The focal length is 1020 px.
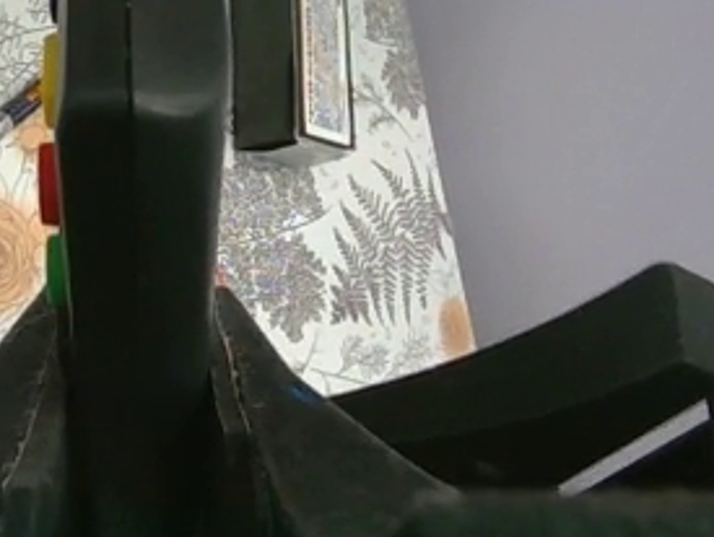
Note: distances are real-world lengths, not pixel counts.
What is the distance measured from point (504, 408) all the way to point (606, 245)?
532mm

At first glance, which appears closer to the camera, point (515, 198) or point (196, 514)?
point (196, 514)

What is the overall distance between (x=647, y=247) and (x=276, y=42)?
30.1 cm

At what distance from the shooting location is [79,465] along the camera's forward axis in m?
0.094

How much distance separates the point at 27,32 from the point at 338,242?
0.760 ft

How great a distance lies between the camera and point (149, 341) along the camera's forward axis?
0.088m

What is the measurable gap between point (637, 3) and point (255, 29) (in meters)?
0.266

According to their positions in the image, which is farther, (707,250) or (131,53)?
(707,250)

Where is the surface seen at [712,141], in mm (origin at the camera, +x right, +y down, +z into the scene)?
(207, -77, 648)

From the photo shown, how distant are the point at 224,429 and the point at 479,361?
0.335 feet

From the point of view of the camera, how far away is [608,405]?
173mm

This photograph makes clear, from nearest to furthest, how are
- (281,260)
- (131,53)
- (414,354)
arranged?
1. (131,53)
2. (281,260)
3. (414,354)

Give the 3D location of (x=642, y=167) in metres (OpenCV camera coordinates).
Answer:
(0.173, -0.064, 0.672)

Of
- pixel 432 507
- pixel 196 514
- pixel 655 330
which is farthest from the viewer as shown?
pixel 655 330

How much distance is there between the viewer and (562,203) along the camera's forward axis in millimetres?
700

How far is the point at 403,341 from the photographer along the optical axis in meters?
0.621

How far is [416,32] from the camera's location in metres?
0.719

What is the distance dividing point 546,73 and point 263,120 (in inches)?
10.12

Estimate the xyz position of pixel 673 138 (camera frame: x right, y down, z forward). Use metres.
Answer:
(0.188, -0.080, 0.658)

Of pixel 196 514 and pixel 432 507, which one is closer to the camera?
pixel 432 507

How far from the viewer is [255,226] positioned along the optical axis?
51.2 cm

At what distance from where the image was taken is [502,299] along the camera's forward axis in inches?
29.02

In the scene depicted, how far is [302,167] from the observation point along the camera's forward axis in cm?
54.0
